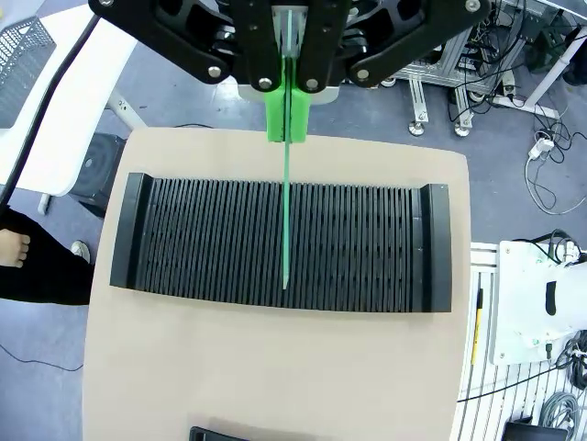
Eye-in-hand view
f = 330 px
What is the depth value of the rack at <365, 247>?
Roughly 44.4cm
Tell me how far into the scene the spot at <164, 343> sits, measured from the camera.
Roughly 44.4cm
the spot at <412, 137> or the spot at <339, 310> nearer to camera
The spot at <339, 310>
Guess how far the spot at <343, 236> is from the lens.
Roughly 45.1cm
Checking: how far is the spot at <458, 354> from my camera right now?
Roughly 40.8cm
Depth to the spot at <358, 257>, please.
Roughly 44.0cm
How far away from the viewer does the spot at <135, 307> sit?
Roughly 46.2cm
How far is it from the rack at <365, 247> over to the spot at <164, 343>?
Roughly 33.0cm
